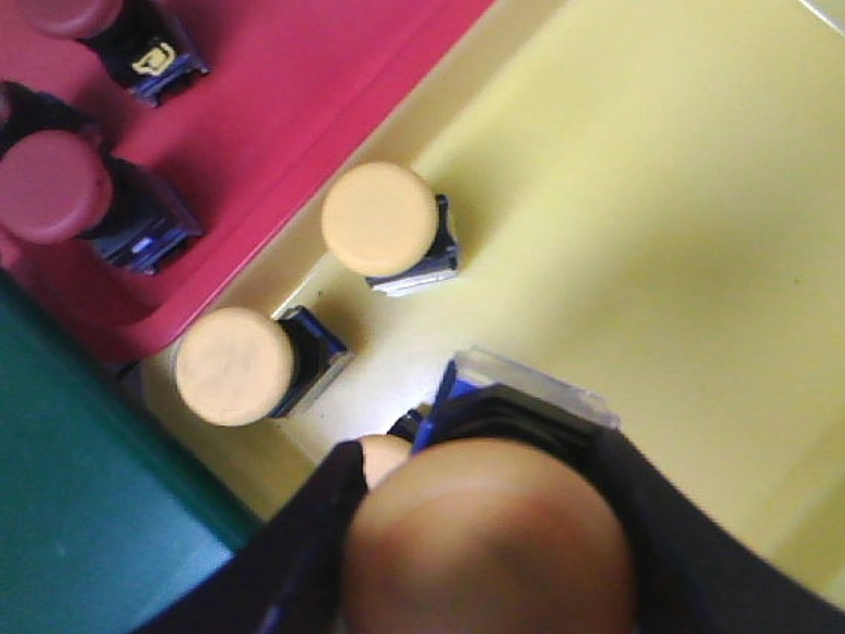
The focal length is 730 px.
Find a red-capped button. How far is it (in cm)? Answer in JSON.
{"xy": [54, 177], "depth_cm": 24.8}
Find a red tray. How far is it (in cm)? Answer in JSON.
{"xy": [316, 43], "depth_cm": 32.7}
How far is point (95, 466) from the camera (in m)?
0.247
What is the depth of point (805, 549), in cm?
28.4
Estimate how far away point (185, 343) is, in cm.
24.1
